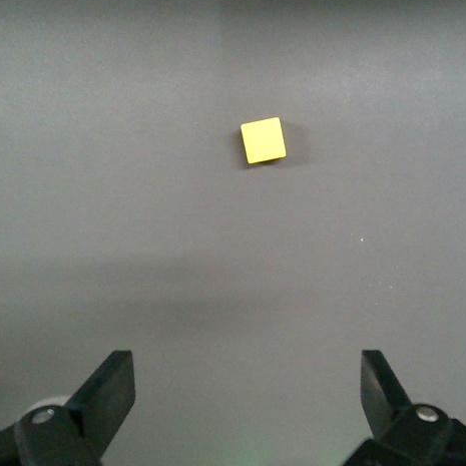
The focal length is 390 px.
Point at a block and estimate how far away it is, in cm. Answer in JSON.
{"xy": [263, 139], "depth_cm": 49.1}
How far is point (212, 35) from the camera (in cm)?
51.5
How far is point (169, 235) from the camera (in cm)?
57.4
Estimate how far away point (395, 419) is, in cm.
11.1
